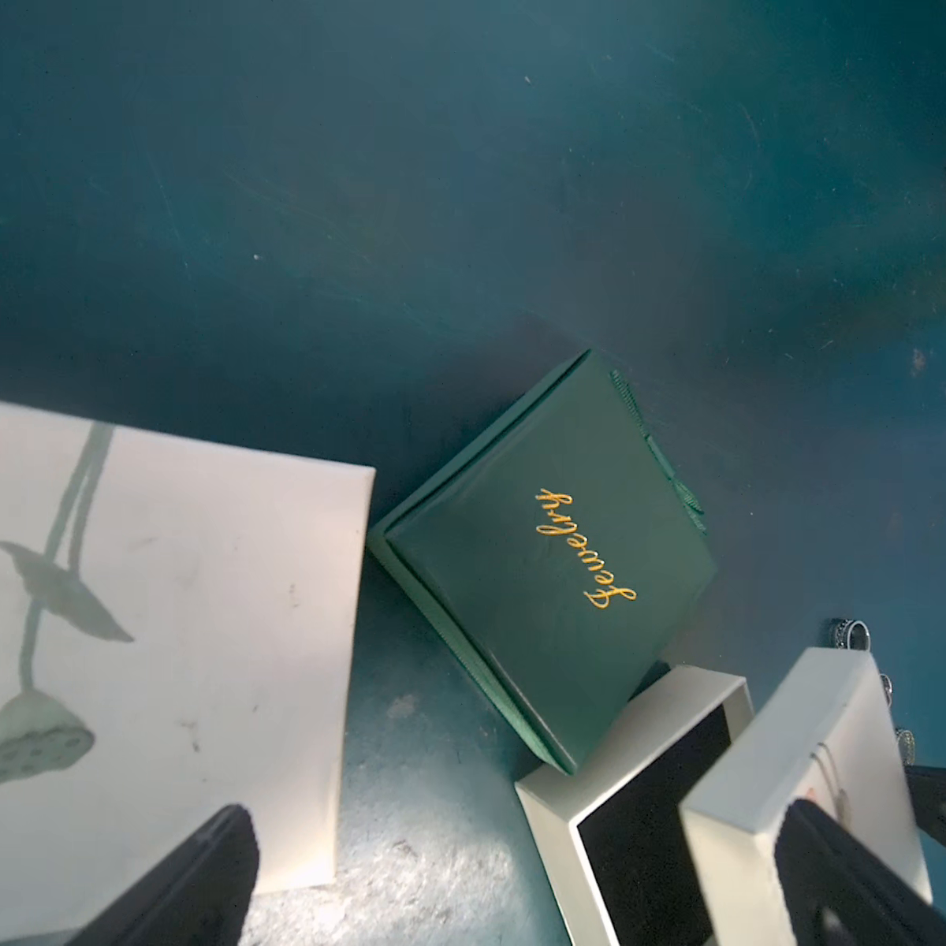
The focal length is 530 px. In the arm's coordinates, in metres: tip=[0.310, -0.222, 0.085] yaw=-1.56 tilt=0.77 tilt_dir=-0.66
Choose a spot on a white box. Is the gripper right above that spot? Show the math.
White box: at (696, 704)
Where the gripper would land: (394, 705)
Gap right in the image ≈ 0.097 m
Gap up in the image ≈ -0.006 m
Image right, in the arm's axes = (cos(yaw), sin(yaw)) = (cos(-1.56), sin(-1.56)) = (0.011, -1.000)
Image up, in the arm's axes = (-sin(yaw), cos(yaw)) = (1.000, 0.011)
Move = gap right × image right + gap up × image up = 0.097 × (0.011, -1.000) + (-0.006) × (1.000, 0.011) = (-0.005, -0.097) m
Target = tip + move = (0.310, -0.222) + (-0.005, -0.097) = (0.305, -0.319) m
Length of the move = √((-0.005)² + (-0.097)²) = 0.097 m
Lined up (within 0.02 m)? 0.097 ≥ 0.02, so no
